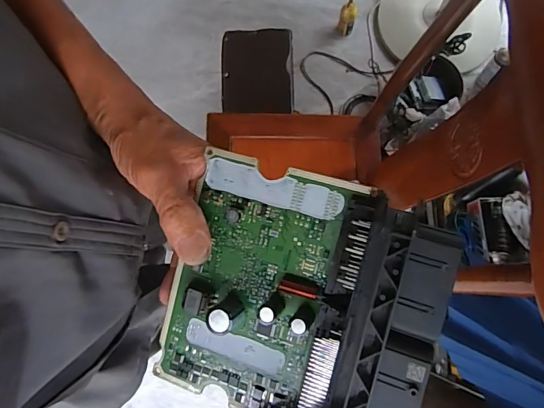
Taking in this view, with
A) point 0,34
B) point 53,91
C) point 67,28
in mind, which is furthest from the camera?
point 67,28

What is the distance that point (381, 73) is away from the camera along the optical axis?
1.38 metres

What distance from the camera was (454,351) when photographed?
85.6 cm

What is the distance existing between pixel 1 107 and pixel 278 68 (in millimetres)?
1004

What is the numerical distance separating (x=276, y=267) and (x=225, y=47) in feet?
3.47

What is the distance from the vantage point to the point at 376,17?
4.707 feet

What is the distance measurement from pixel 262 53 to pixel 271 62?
36 mm

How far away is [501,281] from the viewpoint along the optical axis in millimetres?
441

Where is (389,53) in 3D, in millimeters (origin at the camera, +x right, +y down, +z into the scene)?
(403, -511, 1372)

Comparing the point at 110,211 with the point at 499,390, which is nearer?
the point at 110,211

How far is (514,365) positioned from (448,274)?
0.65 m

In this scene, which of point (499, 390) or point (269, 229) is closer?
point (269, 229)

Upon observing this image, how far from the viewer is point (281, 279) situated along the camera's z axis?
265 millimetres

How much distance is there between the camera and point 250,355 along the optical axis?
274 mm

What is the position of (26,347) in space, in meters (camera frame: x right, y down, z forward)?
(-0.156, 0.091, 0.274)

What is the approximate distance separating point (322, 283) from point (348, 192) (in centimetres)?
5.8

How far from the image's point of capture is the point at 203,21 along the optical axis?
1456mm

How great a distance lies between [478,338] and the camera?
788 mm

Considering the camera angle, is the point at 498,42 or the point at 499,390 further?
the point at 498,42

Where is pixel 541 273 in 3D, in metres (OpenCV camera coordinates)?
(0.258, 0.066, 0.387)

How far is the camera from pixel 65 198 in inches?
10.80

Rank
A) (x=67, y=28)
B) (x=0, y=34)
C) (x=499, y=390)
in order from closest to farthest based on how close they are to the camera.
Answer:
(x=0, y=34) < (x=67, y=28) < (x=499, y=390)

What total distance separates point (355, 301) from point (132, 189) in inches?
7.96
